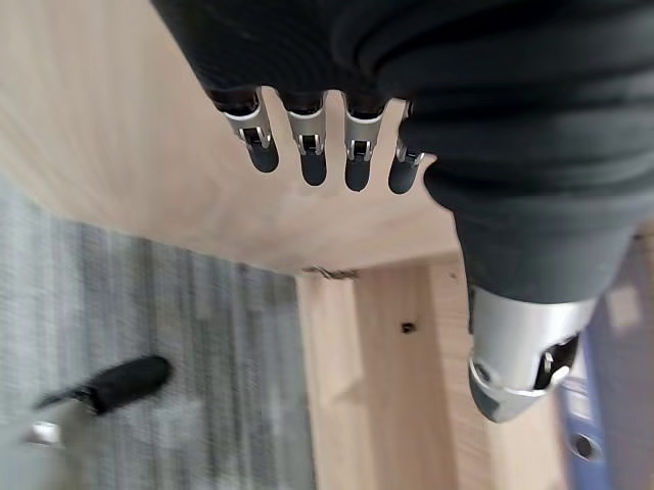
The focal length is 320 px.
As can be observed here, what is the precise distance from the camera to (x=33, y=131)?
22.0cm

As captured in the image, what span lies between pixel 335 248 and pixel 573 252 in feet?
1.174

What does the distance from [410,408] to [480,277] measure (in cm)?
72.8

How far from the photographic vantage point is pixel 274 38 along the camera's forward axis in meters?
0.063

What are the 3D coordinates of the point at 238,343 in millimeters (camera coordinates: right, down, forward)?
(-187, 159, 629)

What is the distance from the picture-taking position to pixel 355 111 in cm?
12.2

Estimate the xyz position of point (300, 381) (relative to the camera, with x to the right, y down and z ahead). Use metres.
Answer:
(-0.070, 0.252, 0.680)

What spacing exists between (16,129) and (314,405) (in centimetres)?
60.9

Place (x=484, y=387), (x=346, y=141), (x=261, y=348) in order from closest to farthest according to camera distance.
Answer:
(x=484, y=387) → (x=346, y=141) → (x=261, y=348)

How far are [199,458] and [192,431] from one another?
5.2cm

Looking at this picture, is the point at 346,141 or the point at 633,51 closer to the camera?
the point at 633,51

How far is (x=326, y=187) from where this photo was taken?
23.2cm

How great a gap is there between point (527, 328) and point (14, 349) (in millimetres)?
657

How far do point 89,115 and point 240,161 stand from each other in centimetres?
8.8

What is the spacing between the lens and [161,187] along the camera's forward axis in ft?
0.940

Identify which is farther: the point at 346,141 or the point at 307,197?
the point at 307,197

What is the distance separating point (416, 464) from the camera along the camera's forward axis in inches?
27.45

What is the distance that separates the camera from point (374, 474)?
65.5cm

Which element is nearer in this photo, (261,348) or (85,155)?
(85,155)

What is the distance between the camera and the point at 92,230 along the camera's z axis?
530mm

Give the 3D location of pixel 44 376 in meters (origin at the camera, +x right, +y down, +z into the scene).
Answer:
(-0.434, 0.171, 0.481)

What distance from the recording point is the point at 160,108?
0.566 ft

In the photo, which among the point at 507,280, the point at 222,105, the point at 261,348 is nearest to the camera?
the point at 507,280
